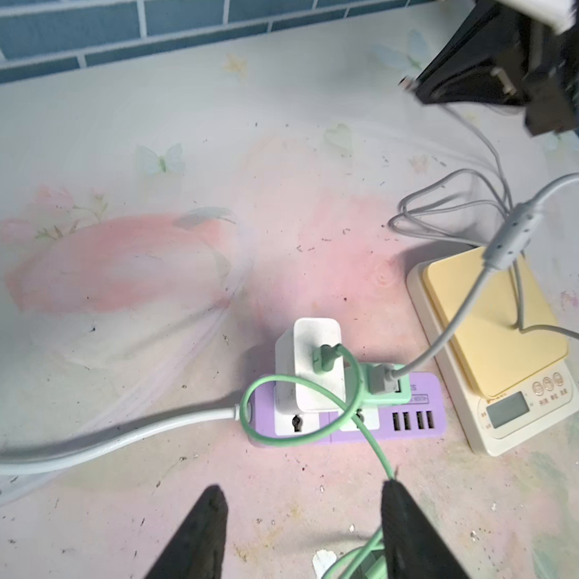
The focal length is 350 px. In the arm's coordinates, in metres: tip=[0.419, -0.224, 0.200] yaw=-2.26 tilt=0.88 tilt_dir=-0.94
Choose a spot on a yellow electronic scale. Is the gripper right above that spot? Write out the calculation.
Yellow electronic scale: at (495, 321)
Going straight down, the gripper lands at: (230, 455)
Offset right in the image: about 0.235 m
Offset up in the image: about 0.107 m
Image right, in the arm's axes = (cos(yaw), sin(yaw)) = (cos(-2.26), sin(-2.26)) = (-0.636, -0.772)
Image up, in the arm's axes = (-sin(yaw), cos(yaw)) = (0.772, -0.636)
Move = offset right * image right + offset up * image up = 0.235 * (-0.636, -0.772) + 0.107 * (0.772, -0.636) = (-0.067, -0.249) m
New position = tip + move = (0.419, -0.224) + (-0.067, -0.249) = (0.352, -0.473) m
Length of the move = sqrt((-0.067)^2 + (-0.249)^2) = 0.258 m
Lined up (within 0.02 m)? 0.258 >= 0.02, so no
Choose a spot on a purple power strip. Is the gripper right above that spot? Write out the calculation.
Purple power strip: at (425, 424)
Going straight down, the gripper lands at: (230, 455)
Offset right in the image: about 0.150 m
Offset up in the image: about 0.020 m
Image right, in the arm's axes = (cos(yaw), sin(yaw)) = (cos(-2.26), sin(-2.26)) = (-0.636, -0.772)
Image up, in the arm's axes = (-sin(yaw), cos(yaw)) = (0.772, -0.636)
Move = offset right * image right + offset up * image up = 0.150 * (-0.636, -0.772) + 0.020 * (0.772, -0.636) = (-0.080, -0.129) m
New position = tip + move = (0.419, -0.224) + (-0.080, -0.129) = (0.339, -0.353) m
Length of the move = sqrt((-0.080)^2 + (-0.129)^2) = 0.152 m
Lined up (within 0.02 m)? 0.152 >= 0.02, so no
